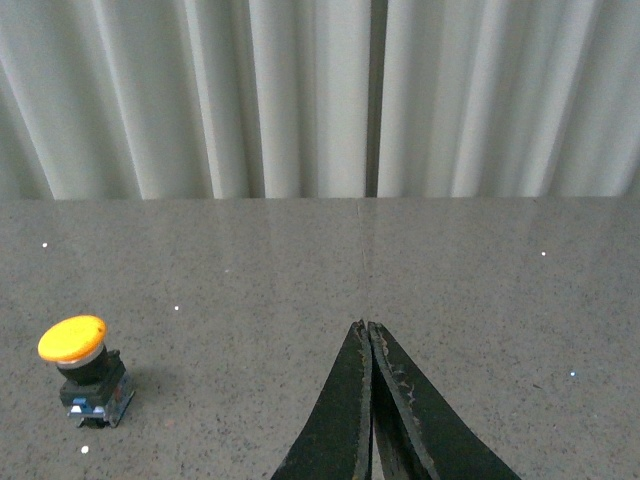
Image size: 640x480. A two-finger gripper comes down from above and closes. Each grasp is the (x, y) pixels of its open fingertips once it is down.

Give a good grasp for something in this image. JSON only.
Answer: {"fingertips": [[34, 390], [131, 345]]}

